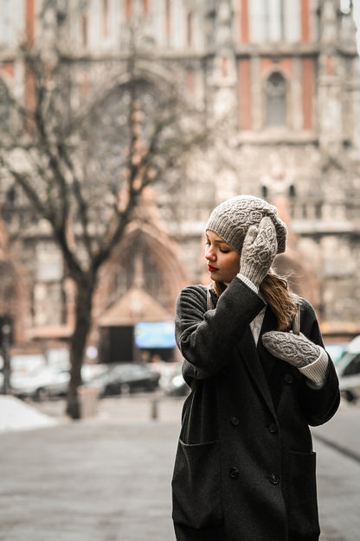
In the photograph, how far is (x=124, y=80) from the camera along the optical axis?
41.9 m

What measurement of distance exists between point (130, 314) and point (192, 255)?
152 inches

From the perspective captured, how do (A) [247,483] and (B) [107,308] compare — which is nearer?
(A) [247,483]

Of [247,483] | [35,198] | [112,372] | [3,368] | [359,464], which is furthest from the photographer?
[112,372]

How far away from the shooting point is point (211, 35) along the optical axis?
42812mm

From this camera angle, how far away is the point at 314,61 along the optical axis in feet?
139

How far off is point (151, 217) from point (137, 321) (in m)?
4.57

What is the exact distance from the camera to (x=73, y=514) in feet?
25.7

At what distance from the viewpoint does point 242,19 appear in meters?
42.5

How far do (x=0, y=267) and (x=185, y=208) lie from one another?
853 cm

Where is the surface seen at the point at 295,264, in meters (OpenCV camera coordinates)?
(5.06, -0.25, 40.22)

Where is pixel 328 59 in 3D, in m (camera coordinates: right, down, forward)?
(6.71, -9.57, 41.56)

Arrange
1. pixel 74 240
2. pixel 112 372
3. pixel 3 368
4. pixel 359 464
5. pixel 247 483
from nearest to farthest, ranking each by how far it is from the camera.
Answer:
1. pixel 247 483
2. pixel 359 464
3. pixel 3 368
4. pixel 112 372
5. pixel 74 240

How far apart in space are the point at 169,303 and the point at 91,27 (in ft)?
44.0

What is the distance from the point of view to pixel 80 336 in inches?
859

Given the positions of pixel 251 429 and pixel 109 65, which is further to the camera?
pixel 109 65

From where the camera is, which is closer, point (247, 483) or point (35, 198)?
point (247, 483)

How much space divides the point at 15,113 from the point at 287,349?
3981cm

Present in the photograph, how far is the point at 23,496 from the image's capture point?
888 centimetres

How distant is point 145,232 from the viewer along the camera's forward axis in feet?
134

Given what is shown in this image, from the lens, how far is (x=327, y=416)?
3090 millimetres

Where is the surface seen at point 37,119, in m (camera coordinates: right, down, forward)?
(-3.19, -3.38, 20.59)

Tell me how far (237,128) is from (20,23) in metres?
11.1
